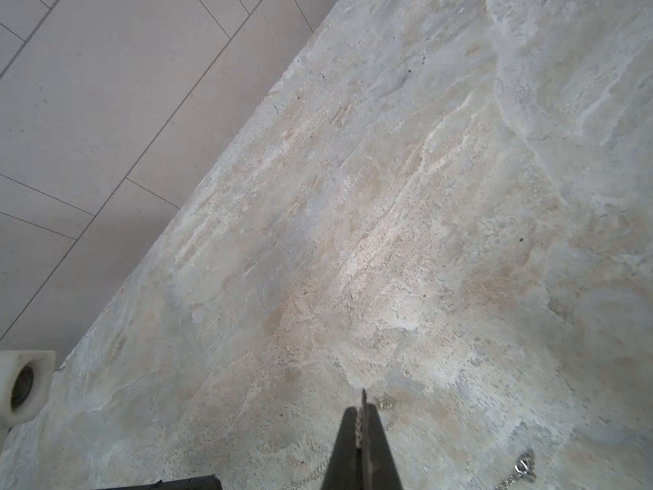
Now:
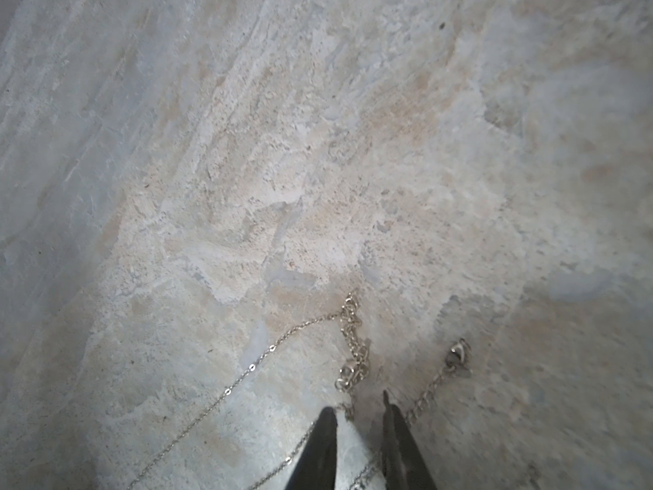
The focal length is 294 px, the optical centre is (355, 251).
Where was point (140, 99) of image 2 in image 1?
[306, 233]
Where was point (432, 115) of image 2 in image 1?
[512, 295]
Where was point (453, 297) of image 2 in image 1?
[522, 423]
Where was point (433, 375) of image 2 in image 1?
[506, 475]
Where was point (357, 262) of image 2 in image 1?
[455, 382]
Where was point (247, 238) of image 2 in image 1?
[375, 347]
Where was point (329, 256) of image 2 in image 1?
[435, 373]
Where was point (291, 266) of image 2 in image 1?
[407, 374]
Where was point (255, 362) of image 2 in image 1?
hidden
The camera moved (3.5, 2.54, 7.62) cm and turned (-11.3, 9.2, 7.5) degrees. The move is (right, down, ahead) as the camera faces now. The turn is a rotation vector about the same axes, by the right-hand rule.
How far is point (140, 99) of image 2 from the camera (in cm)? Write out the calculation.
Match in image 1: (306, 233)
Lens distortion: small, but non-square pixels can throw off triangulation
Depth ≈ 17.2 cm
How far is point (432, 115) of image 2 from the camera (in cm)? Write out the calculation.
Match in image 1: (512, 295)
Lens distortion: small, but non-square pixels can throw off triangulation
Depth ≈ 10.9 cm
